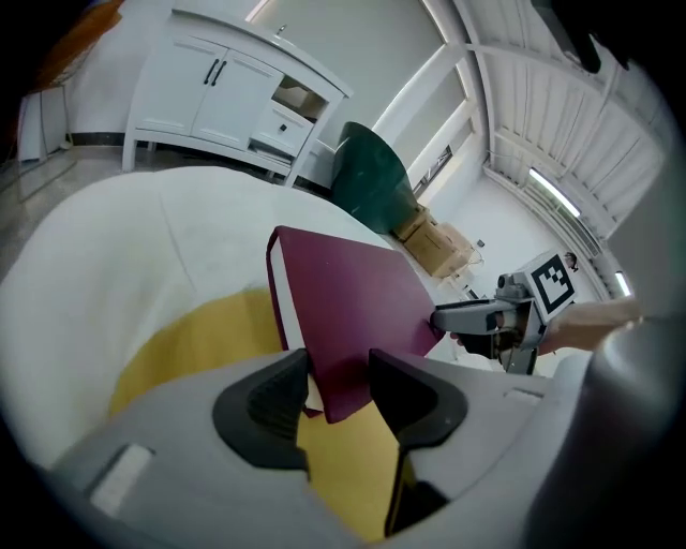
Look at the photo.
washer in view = False
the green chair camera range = 1.02 meters
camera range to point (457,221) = 3.44 meters
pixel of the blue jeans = Blue jeans not found
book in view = True
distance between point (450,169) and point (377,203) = 2.39 meters
